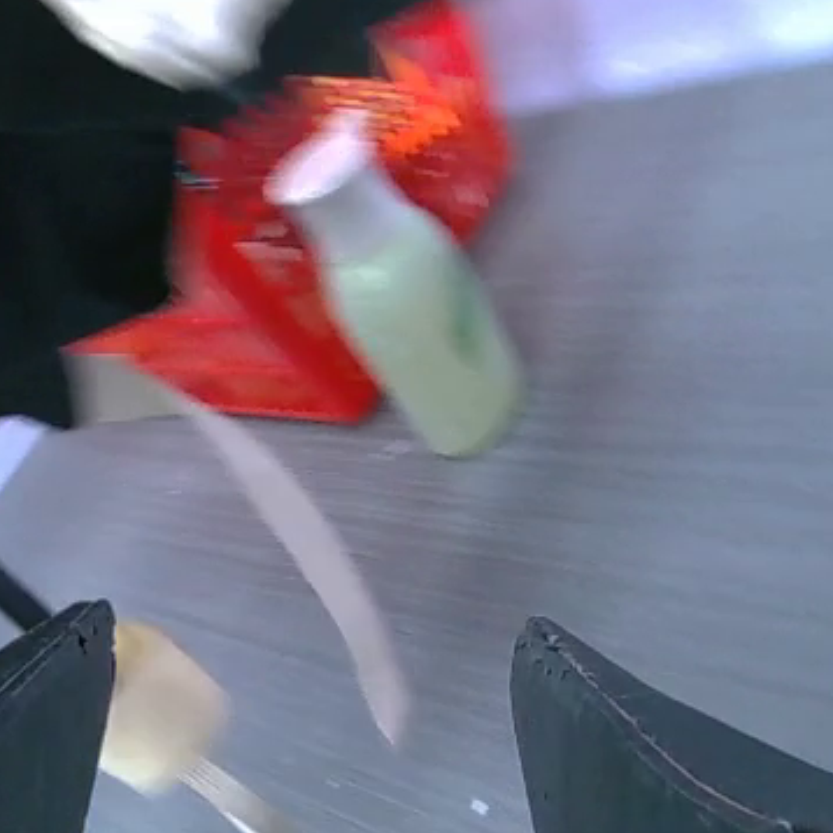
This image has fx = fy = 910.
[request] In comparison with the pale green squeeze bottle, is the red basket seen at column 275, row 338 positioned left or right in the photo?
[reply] Left
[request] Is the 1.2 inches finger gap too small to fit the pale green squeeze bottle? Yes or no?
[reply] Yes
